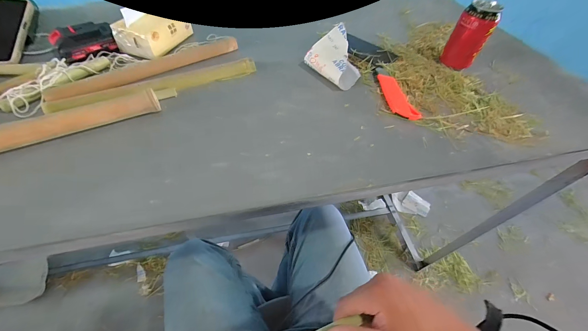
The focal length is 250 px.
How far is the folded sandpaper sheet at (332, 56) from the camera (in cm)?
46.4
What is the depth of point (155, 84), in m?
0.43
